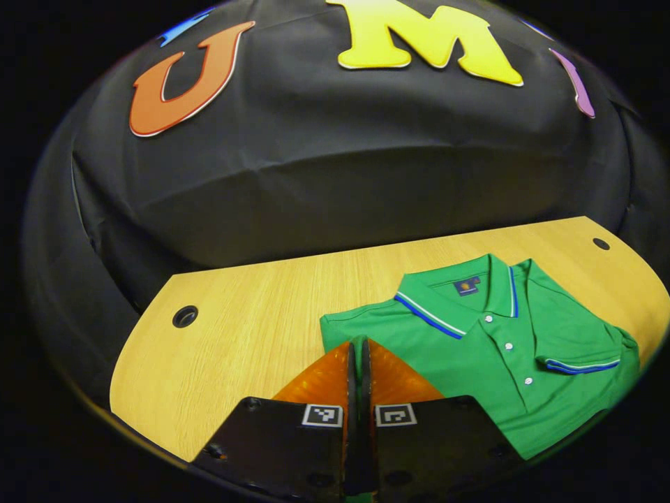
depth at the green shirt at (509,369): 129 millimeters
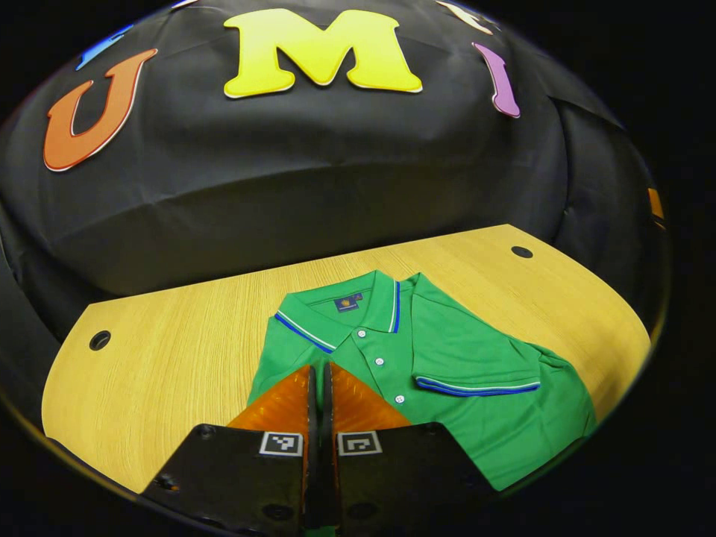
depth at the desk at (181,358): 200 millimeters
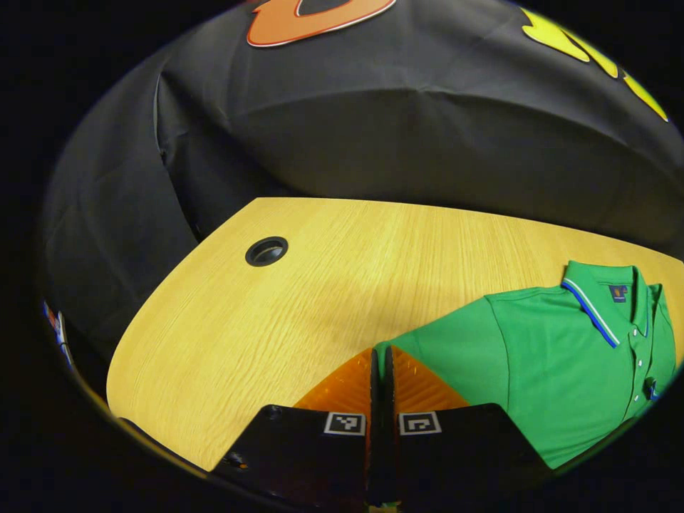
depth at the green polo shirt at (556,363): 92 millimeters
